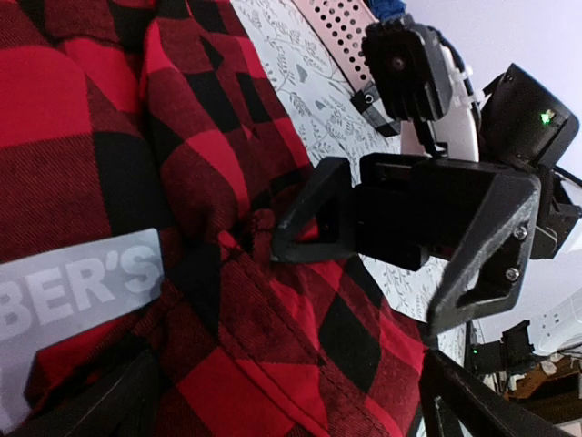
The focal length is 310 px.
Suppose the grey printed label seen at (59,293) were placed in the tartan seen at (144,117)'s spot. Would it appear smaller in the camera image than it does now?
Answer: yes
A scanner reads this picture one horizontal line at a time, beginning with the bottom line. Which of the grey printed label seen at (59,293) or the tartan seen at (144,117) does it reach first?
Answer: the grey printed label
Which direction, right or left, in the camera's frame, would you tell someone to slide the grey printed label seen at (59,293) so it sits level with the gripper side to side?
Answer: right
